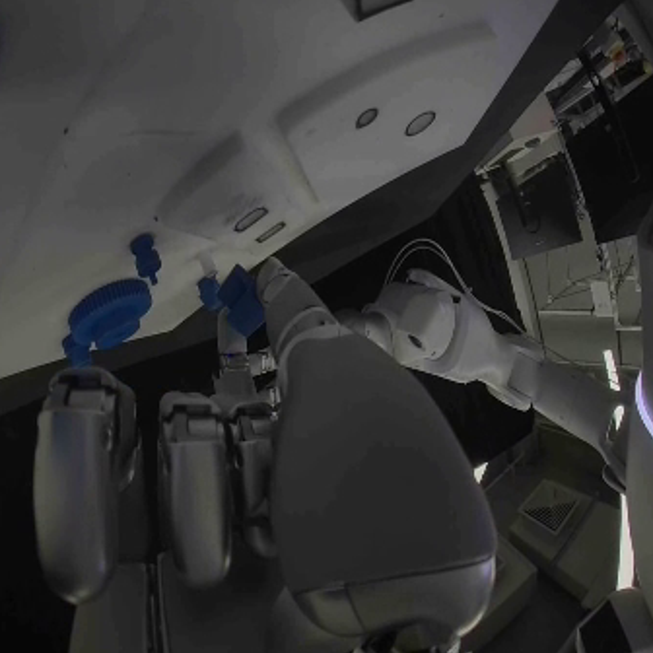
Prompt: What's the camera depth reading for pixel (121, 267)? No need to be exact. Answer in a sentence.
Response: From where the picture was taken, pixel (121, 267) is about 121 millimeters away.

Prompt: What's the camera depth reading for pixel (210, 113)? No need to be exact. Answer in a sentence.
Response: From where the picture was taken, pixel (210, 113) is about 81 millimeters away.

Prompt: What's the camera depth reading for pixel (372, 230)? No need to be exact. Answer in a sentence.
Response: From where the picture was taken, pixel (372, 230) is about 437 millimeters away.

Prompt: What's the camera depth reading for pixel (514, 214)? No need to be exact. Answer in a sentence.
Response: From where the picture was taken, pixel (514, 214) is about 1304 millimeters away.

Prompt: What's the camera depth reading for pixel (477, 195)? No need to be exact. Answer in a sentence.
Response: From where the picture was taken, pixel (477, 195) is about 1253 millimeters away.

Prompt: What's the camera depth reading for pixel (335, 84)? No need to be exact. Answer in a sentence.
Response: From where the picture was taken, pixel (335, 84) is about 99 millimeters away.

